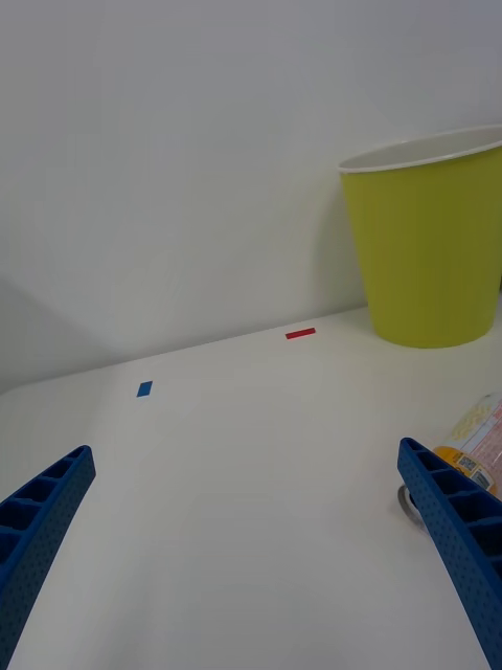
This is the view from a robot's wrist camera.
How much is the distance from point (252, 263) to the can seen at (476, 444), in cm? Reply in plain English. The distance is about 41.7 cm.
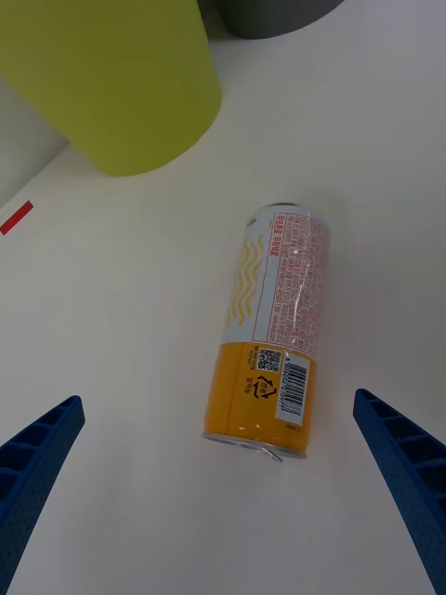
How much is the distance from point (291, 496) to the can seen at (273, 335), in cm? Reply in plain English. The distance is about 8.3 cm.
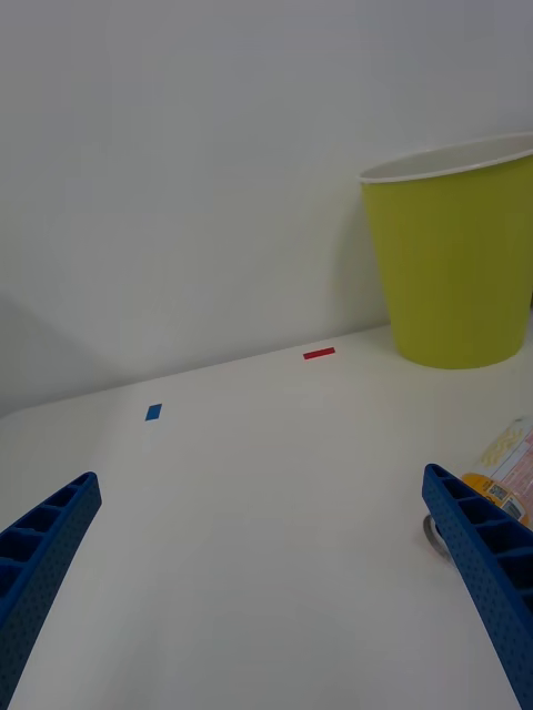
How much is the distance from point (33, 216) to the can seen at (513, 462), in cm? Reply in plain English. The distance is about 62.7 cm.
